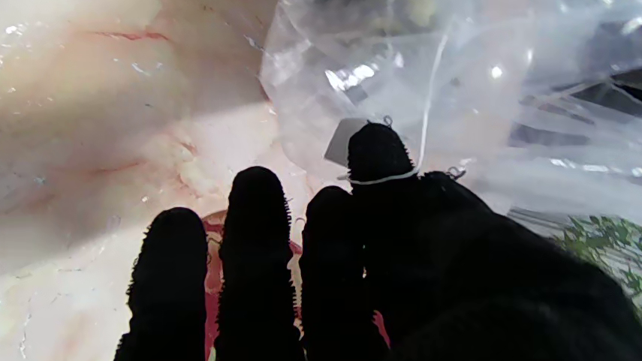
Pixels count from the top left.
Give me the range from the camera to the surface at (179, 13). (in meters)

Approximately 0.215 meters.

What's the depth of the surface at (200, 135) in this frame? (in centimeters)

Approximately 25.4 centimeters.

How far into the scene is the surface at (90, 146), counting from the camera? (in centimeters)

Approximately 20.3 centimeters.

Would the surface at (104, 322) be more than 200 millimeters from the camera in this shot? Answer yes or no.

Yes.

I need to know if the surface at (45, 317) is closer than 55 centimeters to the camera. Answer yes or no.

Yes.

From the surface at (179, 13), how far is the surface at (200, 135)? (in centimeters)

Approximately 7.2 centimeters.

